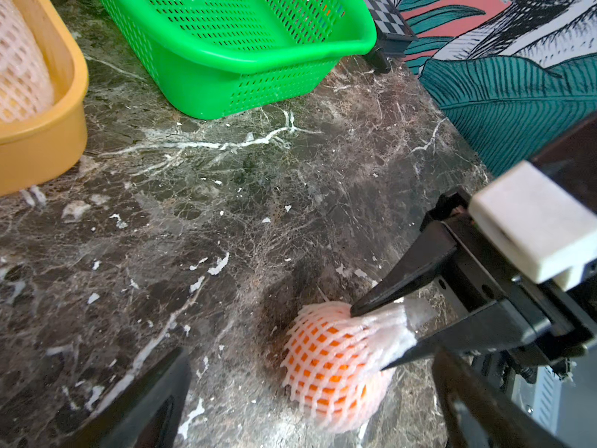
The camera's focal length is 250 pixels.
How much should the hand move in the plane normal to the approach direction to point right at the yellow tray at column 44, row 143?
14.6 cm left, then 5.9 cm up
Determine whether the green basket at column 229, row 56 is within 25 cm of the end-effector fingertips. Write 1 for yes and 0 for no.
1
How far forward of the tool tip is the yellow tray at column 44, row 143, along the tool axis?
Approx. 7.9 cm
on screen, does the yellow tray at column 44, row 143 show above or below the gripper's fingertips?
Above
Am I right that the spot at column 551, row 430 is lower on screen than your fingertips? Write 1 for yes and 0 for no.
1
